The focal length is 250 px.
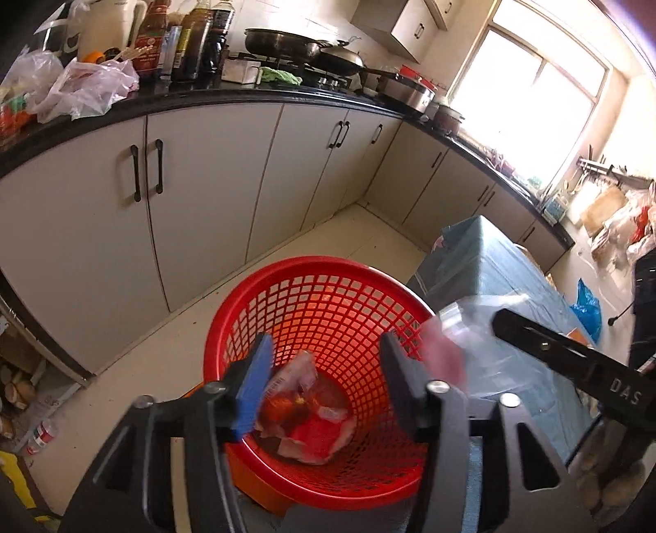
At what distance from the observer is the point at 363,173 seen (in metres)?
1.471

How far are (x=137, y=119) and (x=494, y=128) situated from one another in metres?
2.259

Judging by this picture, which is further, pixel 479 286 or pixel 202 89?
pixel 202 89

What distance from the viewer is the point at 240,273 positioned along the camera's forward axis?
1.038 m

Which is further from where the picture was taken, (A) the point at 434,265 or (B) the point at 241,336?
(A) the point at 434,265

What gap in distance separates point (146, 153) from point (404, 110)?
153.3 centimetres

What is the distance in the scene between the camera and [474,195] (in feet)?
4.441

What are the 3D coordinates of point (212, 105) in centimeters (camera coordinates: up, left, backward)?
(35.5, 24.2, -41.1)

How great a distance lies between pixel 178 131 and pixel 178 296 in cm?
55.5

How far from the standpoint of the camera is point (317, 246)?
1.351 meters

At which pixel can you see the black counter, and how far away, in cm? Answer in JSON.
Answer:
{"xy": [205, 96], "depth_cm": 37.4}

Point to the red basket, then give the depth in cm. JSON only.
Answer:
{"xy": [328, 287], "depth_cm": 25.3}

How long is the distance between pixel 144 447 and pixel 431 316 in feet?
0.783

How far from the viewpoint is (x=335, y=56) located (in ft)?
2.653

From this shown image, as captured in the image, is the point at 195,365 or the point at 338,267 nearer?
the point at 338,267

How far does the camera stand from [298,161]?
0.841 m

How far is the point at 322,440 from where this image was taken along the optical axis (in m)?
0.247

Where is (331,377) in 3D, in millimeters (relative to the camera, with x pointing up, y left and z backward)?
(-135, -6, -305)

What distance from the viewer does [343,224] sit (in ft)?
5.200
